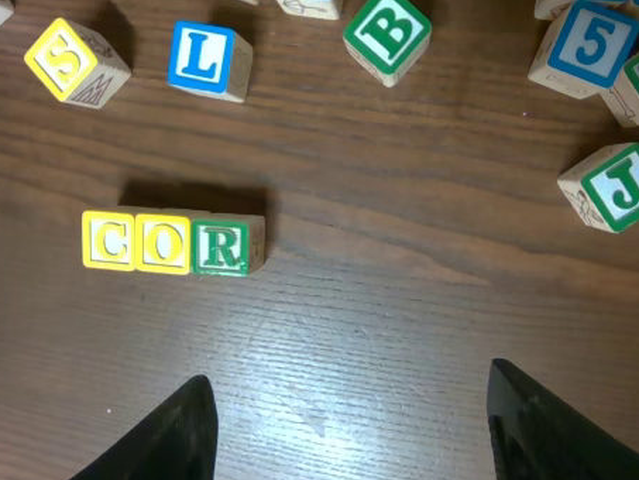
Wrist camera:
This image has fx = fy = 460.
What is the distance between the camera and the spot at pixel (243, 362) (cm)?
Roughly 27.1 centimetres from the viewpoint.

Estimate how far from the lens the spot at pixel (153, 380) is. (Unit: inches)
Maybe 11.2 inches.

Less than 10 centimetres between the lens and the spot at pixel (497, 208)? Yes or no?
no

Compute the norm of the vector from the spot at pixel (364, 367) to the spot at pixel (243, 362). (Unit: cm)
It comes to 7.1 centimetres.

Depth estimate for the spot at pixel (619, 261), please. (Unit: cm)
Its depth is about 22.7 centimetres.

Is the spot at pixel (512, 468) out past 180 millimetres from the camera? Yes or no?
no

